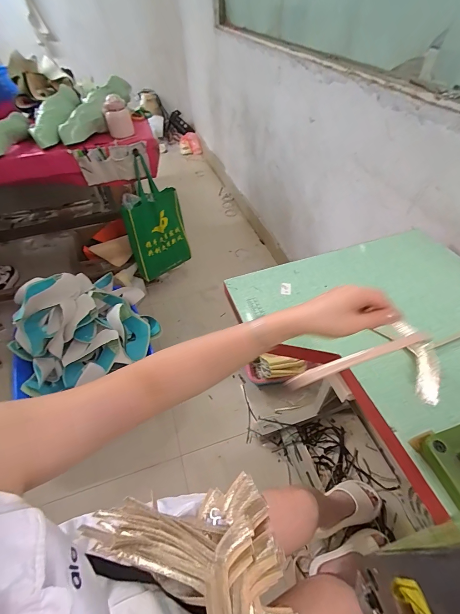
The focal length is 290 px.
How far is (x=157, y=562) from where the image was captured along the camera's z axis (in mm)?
414

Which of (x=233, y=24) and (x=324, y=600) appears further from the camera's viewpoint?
(x=233, y=24)

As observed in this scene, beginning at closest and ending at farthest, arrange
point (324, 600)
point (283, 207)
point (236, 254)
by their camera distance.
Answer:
point (324, 600) < point (283, 207) < point (236, 254)

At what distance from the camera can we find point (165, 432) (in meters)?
1.18

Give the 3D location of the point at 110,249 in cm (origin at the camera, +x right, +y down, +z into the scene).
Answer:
(-64.7, -31.4, 156.7)

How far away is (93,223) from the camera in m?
1.92

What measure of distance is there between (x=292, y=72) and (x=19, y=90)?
50.62 inches

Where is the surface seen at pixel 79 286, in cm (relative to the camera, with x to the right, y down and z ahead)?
(-55.8, -7.7, 107.4)

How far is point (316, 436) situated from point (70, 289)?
1.07m

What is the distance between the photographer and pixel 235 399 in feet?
4.04

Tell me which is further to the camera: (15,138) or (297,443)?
(15,138)

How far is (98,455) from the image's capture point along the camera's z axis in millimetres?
1126

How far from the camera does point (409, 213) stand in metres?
0.81

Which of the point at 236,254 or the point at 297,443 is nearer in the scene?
the point at 297,443

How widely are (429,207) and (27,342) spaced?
1.37 meters

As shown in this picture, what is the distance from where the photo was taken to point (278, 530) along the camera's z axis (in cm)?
52.5

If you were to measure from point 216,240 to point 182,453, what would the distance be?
1.42 m

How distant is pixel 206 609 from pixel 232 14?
284.2 cm

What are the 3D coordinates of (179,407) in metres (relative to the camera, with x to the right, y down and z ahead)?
(-0.216, 0.429, 1.233)

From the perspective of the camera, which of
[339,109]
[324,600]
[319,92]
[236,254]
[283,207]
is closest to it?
[324,600]

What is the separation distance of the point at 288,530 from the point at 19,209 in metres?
2.55

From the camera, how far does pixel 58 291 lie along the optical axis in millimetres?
1008

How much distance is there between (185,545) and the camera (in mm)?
427
